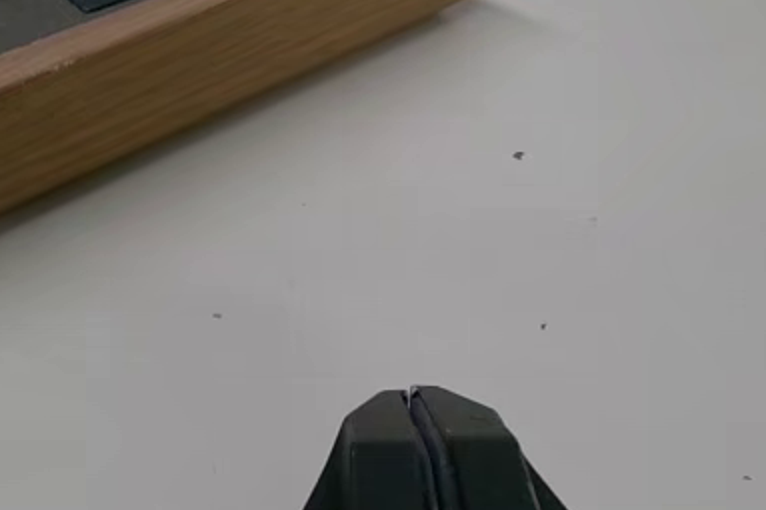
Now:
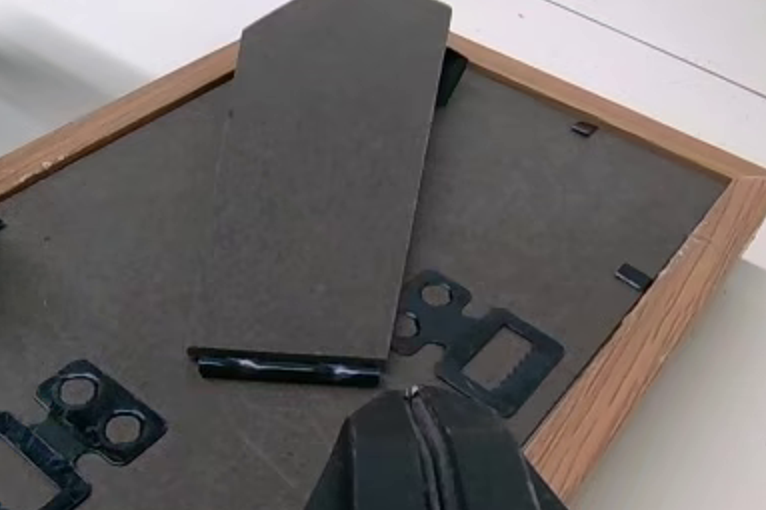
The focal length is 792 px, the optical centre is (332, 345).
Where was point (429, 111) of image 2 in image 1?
out of view
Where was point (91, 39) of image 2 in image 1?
out of view
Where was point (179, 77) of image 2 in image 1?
out of view
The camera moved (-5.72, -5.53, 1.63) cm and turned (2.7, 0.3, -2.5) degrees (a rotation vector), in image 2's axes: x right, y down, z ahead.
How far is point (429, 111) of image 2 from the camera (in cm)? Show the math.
Same point in image 1: out of view, so can't triangulate
Estimated depth ≈ 17.0 cm
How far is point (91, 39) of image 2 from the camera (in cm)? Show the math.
Same point in image 1: out of view, so can't triangulate
Estimated depth ≈ 22.6 cm
